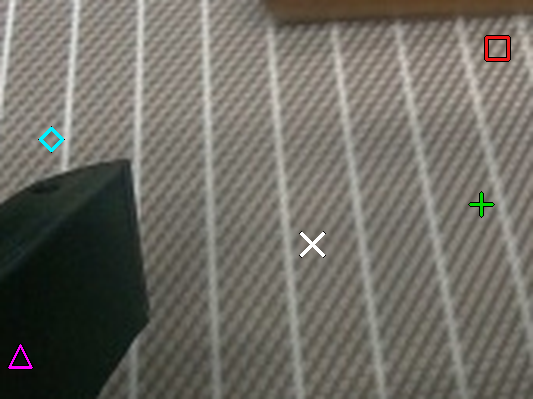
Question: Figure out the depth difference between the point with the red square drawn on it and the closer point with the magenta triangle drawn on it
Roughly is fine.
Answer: The gap is 59 millimeters.

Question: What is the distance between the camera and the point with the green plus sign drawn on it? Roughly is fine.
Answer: That's 117 millimeters.

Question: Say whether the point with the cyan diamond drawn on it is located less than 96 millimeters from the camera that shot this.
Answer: no

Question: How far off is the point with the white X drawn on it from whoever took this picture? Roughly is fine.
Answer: It's roughly 119 millimeters from the lens.

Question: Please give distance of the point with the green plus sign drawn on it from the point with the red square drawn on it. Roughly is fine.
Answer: 35 millimeters or so.

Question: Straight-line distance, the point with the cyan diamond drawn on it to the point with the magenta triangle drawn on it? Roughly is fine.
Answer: Around 71 millimeters, point to point.

